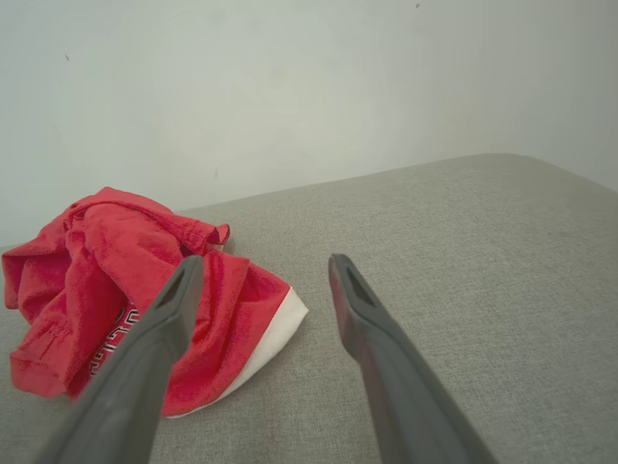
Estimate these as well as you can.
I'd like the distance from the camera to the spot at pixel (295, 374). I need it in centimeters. I'd say 19.1 centimeters.
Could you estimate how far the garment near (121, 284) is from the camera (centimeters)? About 16.8 centimeters from the camera.
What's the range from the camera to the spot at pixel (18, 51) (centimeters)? I'd estimate 49.1 centimeters.
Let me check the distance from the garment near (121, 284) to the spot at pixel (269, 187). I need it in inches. The distance is about 18.9 inches.
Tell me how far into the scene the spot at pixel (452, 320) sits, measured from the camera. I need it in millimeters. That's 212 millimeters.
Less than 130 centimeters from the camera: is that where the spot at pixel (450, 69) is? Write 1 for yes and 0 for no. 1
